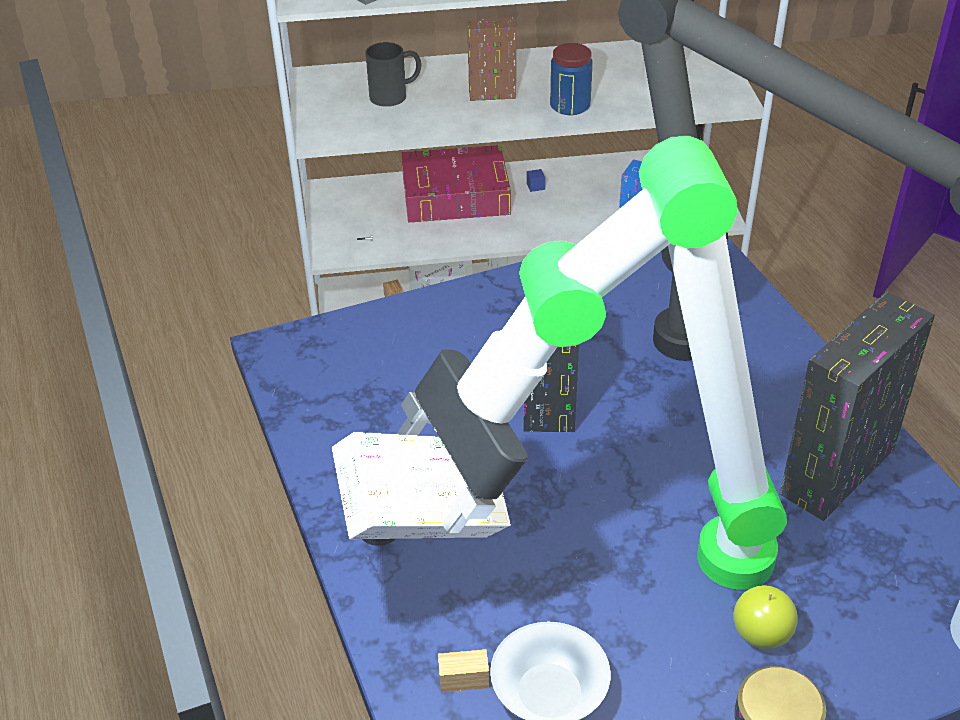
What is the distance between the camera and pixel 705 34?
4.400ft

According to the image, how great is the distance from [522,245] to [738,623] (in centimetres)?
126.4

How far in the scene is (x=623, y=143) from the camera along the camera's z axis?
3188 millimetres

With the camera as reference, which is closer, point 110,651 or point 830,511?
point 830,511

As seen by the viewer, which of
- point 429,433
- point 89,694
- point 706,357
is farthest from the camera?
point 89,694

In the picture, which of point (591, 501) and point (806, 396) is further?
point (591, 501)

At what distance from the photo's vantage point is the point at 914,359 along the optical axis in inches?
54.06

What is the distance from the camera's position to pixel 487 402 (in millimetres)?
1124

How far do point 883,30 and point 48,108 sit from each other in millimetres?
2913

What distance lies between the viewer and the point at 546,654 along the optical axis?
1276 mm

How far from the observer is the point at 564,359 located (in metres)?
1.443

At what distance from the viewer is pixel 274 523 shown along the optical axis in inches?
89.08

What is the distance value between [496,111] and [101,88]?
1.554 metres

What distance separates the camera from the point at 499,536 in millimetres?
1405

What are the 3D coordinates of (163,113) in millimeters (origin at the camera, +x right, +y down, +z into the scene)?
(-857, -667, 3336)

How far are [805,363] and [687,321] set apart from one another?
1.829 feet

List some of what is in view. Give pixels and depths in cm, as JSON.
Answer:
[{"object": "block", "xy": [463, 670], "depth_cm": 123.9}]

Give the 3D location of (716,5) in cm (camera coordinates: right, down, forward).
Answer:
(66.4, -99.5, 345.9)
